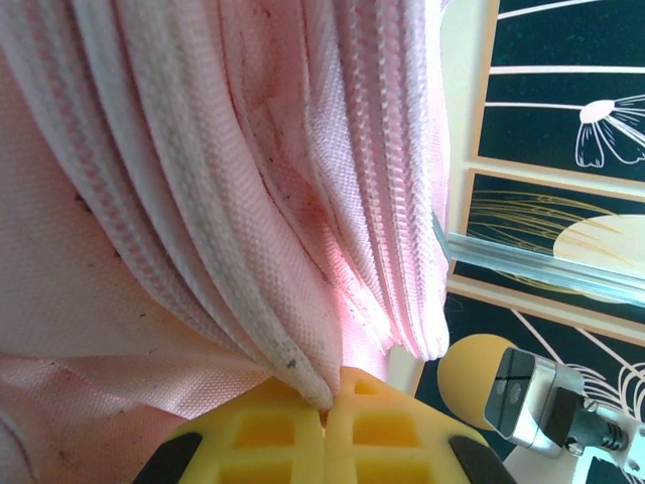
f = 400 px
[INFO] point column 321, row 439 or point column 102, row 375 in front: Point column 321, row 439.
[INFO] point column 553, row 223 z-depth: 71.0cm.
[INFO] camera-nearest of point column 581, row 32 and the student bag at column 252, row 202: The student bag at column 252, row 202.
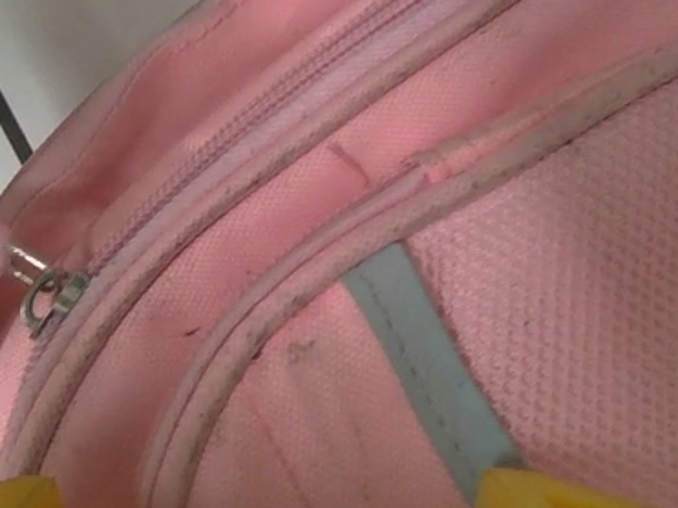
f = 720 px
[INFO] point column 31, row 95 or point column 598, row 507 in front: Point column 598, row 507.
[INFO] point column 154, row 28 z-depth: 17.3cm.
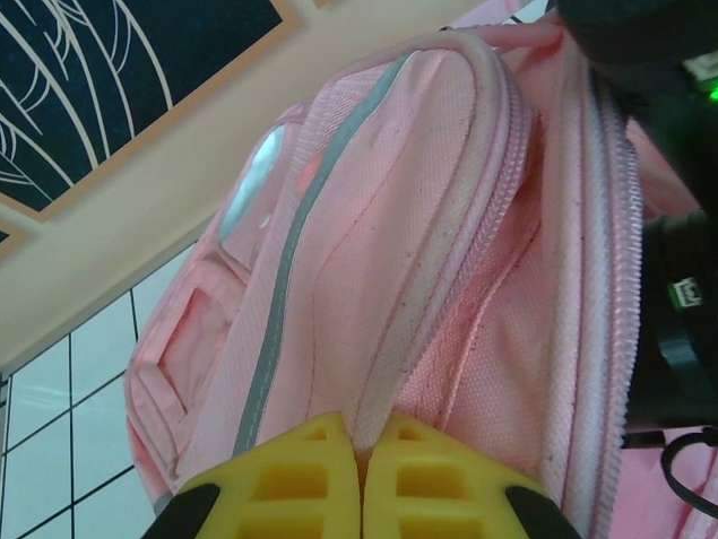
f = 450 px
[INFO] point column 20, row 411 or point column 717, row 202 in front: Point column 717, row 202.
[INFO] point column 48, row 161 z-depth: 41.0cm.
